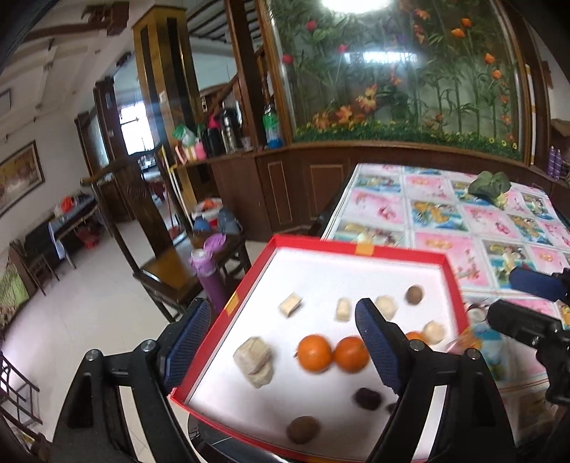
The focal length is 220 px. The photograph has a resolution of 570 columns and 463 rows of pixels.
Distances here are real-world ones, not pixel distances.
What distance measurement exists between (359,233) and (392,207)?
139 millimetres

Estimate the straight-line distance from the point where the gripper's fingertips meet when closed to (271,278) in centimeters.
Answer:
16.4

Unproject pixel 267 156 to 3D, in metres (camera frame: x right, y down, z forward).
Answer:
(-0.105, -0.577, 1.431)

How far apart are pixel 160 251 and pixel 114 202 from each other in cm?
316.1

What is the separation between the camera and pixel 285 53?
43.19 inches

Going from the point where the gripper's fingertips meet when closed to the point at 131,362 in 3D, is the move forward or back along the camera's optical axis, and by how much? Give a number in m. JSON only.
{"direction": "back", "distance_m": 0.075}

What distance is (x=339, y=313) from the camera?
212 mm

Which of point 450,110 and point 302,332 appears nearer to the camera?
point 302,332

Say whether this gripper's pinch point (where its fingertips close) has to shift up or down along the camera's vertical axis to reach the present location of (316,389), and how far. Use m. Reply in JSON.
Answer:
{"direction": "down", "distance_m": 0.098}

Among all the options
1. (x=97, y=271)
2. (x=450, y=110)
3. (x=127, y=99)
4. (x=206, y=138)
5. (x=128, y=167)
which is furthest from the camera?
(x=127, y=99)

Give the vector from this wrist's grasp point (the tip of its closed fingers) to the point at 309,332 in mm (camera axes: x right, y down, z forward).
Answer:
(28, 61, 86)

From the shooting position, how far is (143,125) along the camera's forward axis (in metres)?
3.681

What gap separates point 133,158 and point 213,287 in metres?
0.756

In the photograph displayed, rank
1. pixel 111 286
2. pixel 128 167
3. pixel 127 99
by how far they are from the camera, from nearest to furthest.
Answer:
pixel 128 167 < pixel 111 286 < pixel 127 99

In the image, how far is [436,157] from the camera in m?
1.046

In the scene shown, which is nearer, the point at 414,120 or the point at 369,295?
the point at 369,295

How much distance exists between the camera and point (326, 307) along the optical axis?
9.52 inches

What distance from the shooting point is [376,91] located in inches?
40.92

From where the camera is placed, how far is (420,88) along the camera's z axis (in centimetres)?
91.3

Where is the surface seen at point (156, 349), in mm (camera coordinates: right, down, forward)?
(-48, 41, 67)

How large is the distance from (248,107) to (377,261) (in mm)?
1498

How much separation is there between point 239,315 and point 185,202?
2097 mm

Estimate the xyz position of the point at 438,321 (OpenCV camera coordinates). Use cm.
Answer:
(17.9, 9.3, 19.4)

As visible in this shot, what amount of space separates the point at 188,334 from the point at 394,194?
54.0 cm

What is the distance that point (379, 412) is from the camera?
0.131 meters

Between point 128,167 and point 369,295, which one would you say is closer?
point 369,295

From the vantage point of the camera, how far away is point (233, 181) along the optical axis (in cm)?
159.0
